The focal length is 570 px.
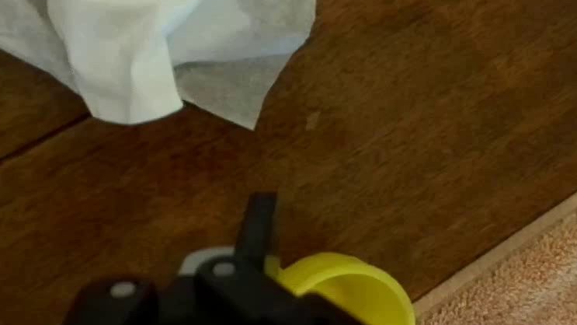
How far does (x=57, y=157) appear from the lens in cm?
19.7

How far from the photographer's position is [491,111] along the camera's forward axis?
24.5cm

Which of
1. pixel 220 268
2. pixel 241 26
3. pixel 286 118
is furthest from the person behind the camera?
pixel 286 118

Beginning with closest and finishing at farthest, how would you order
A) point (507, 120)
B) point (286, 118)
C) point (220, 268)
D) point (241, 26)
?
point (220, 268) → point (241, 26) → point (286, 118) → point (507, 120)

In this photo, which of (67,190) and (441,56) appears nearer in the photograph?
(67,190)

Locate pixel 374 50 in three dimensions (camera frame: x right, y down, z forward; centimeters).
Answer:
(3.4, -4.5, 22.3)

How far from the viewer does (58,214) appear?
0.201 m

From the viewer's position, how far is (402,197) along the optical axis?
0.241 metres

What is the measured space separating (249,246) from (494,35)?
0.163 metres

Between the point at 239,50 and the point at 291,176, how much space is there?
55 millimetres

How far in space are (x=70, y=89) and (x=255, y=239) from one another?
3.90 inches

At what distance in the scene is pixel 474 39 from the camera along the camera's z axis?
235 millimetres

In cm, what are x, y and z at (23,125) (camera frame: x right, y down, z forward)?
(-8.6, -1.2, 19.2)

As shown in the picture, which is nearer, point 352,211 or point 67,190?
point 67,190

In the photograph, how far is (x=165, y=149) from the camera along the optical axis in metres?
0.207

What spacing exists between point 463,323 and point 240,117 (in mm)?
140

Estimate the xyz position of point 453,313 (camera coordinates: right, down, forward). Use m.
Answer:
(0.074, 0.068, 0.254)

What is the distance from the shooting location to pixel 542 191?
26.3 cm

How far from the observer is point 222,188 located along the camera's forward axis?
21.6cm

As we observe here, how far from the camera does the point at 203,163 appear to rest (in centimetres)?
21.2

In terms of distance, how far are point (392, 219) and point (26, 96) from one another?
5.75 inches

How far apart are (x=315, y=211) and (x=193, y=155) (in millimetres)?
54

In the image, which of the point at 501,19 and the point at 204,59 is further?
the point at 501,19
